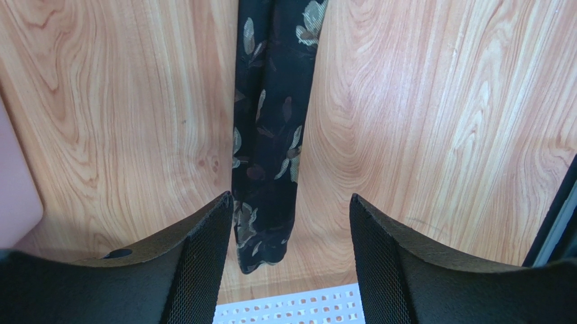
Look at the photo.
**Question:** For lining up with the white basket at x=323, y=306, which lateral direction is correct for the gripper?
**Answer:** Right

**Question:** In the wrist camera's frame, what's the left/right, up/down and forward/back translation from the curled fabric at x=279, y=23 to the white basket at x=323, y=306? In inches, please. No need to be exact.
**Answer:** 1 inch to the right, 9 inches down, 5 inches forward

